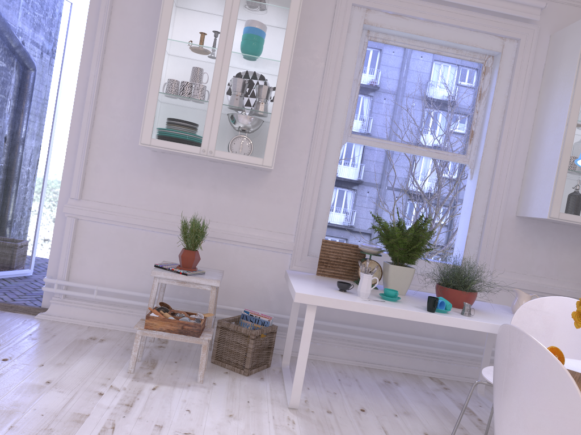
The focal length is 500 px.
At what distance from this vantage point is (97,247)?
3.42m

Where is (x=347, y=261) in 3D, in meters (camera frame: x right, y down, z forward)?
(0.37, 0.28, 3.24)

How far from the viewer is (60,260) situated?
3384 mm

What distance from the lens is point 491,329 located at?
8.53 feet

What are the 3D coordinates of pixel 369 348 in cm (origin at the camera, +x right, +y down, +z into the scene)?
(56, 94, 359)

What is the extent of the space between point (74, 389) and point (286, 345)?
1295mm

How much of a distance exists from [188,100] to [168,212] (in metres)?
0.82

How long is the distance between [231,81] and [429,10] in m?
1.54

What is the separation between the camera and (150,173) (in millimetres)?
3420

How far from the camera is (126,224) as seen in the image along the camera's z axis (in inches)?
134

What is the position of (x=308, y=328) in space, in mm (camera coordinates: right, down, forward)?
(94, 568, 2565)

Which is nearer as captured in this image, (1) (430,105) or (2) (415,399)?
(2) (415,399)

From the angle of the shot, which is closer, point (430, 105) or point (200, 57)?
point (200, 57)

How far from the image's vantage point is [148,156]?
3.41 m

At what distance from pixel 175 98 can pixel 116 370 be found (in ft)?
5.23

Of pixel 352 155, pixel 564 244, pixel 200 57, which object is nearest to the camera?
pixel 200 57

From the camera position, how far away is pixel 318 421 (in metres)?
2.52

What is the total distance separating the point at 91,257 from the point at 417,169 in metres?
4.82

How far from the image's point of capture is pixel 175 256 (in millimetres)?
3462

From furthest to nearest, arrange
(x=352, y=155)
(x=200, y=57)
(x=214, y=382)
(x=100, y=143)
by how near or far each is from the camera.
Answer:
(x=352, y=155), (x=100, y=143), (x=200, y=57), (x=214, y=382)

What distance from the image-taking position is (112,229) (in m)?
3.42

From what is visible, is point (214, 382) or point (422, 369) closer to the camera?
point (214, 382)

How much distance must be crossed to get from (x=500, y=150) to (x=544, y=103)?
43 cm
